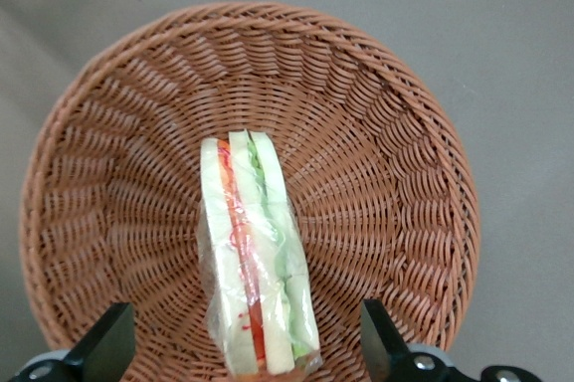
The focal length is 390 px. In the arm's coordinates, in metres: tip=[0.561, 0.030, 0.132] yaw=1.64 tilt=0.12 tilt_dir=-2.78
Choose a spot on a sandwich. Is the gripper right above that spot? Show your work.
Sandwich: at (251, 259)
Spot straight below the gripper: (252, 261)
Gap right in the image ~ -0.001 m
Gap up in the image ~ 0.000 m
Image right, in the arm's axes = (cos(yaw), sin(yaw)) = (cos(1.64), sin(1.64)) = (-0.069, 0.998)
Image up, in the arm's axes = (-sin(yaw), cos(yaw)) = (-0.998, -0.069)
Move = gap right * image right + gap up * image up = -0.001 * (-0.069, 0.998) + 0.000 * (-0.998, -0.069) = (0.000, -0.001) m
Goal = tip + move = (0.561, 0.030) + (0.000, -0.001) = (0.561, 0.029) m
Length of the move = sqrt(0.000**2 + (-0.001)**2) = 0.001 m
Lined up (within 0.02 m)? 0.001 < 0.02, so yes
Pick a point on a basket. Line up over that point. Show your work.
Basket: at (380, 159)
Spot straight below the gripper: (252, 261)
Gap right in the image ~ 0.088 m
Gap up in the image ~ 0.048 m
Image right, in the arm's axes = (cos(yaw), sin(yaw)) = (cos(1.64), sin(1.64)) = (-0.069, 0.998)
Image up, in the arm's axes = (-sin(yaw), cos(yaw)) = (-0.998, -0.069)
Move = gap right * image right + gap up * image up = 0.088 * (-0.069, 0.998) + 0.048 * (-0.998, -0.069) = (-0.054, 0.085) m
Goal = tip + move = (0.561, 0.030) + (-0.054, 0.085) = (0.507, 0.115) m
Length of the move = sqrt((-0.054)**2 + 0.085**2) = 0.101 m
Already lined up (within 0.02 m)? 0.101 >= 0.02, so no
